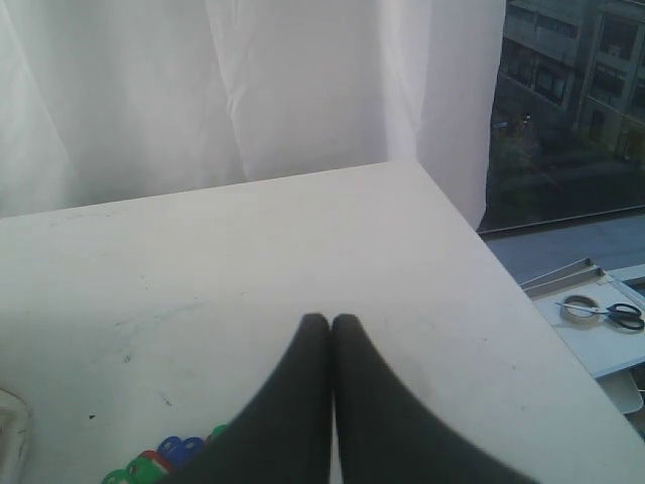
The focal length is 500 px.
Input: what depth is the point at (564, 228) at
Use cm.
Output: Relative to the camera, the point at (564, 228) sits at a depth of 176.8 centimetres.
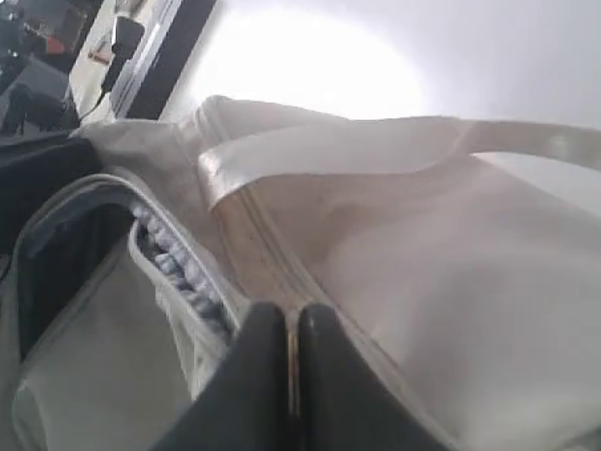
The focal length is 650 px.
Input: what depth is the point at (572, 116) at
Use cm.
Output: Relative to the camera, the point at (572, 116) sits at a depth of 36.3 centimetres.
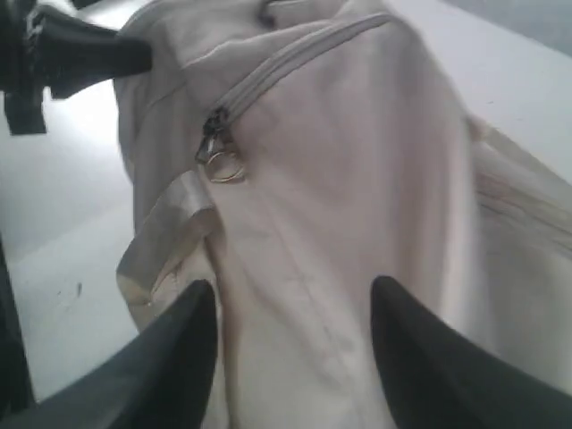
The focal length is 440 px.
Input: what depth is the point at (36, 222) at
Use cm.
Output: Relative to the camera, the point at (36, 222) sits at a depth of 56.9 centimetres.
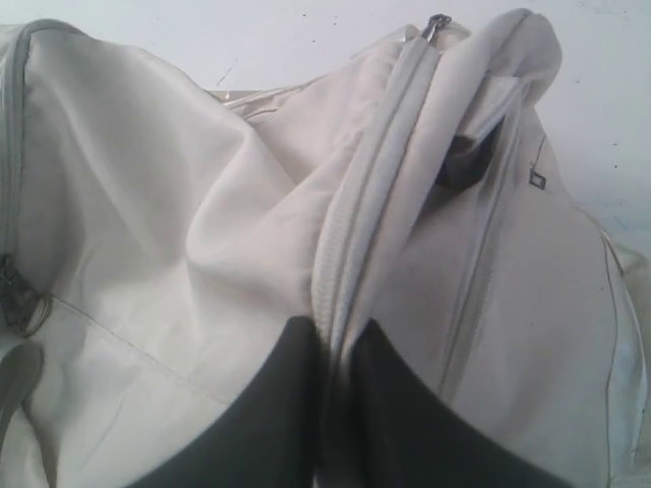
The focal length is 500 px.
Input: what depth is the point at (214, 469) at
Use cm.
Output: Relative to the camera, the point at (214, 469) sits at a depth of 6.3 centimetres.
